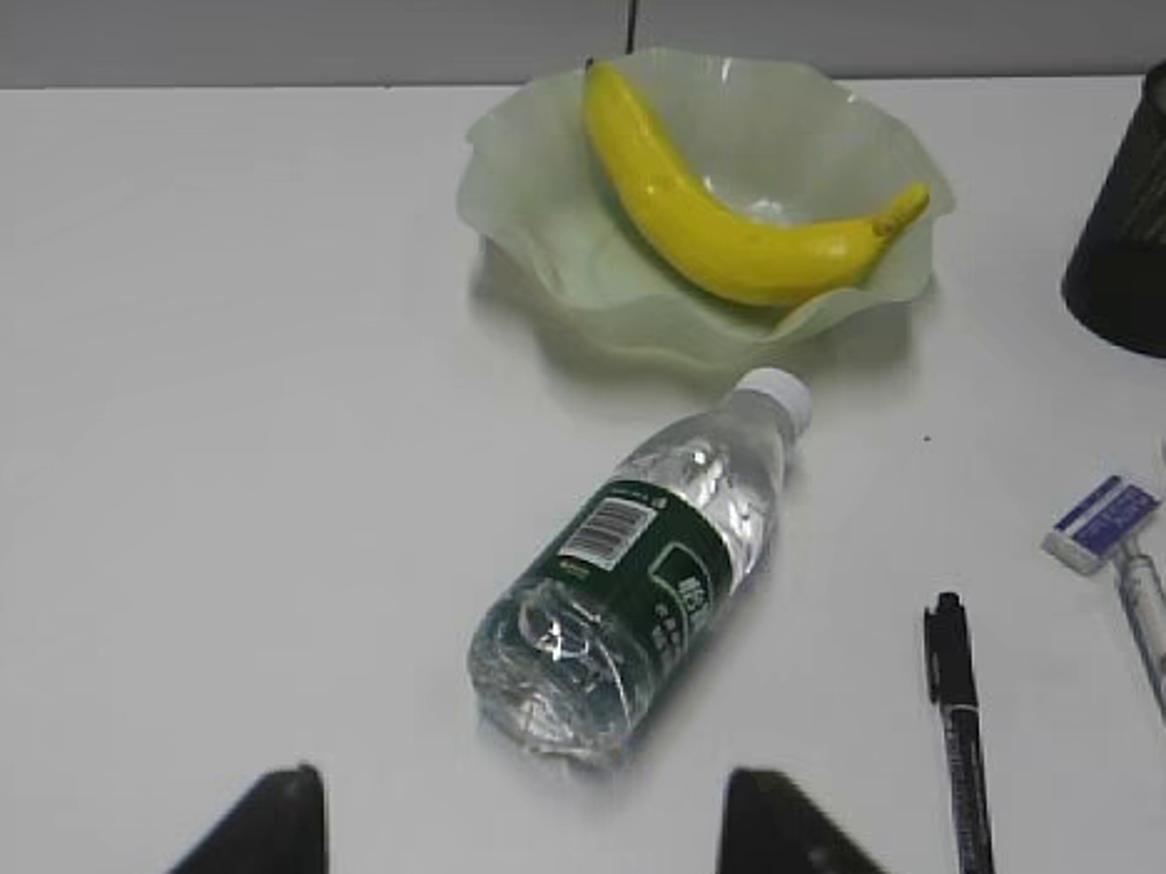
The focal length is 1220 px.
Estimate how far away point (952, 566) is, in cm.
46.1
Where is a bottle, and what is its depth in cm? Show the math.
Pixel: (574, 653)
Opposite edges: (584, 508), (722, 607)
Size in pixels = √((722 − 584)² + (607 − 508)²) = 170 px
True size ≈ 5.6 cm
Distance from the camera = focal length × true size / size in pixels = 1220 × 5.6 / 170 = 40.2 cm
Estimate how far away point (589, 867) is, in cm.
37.6
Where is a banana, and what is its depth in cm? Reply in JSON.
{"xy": [746, 260], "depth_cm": 53.3}
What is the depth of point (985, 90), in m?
0.698
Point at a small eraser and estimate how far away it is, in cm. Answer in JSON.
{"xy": [1117, 509], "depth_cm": 46.6}
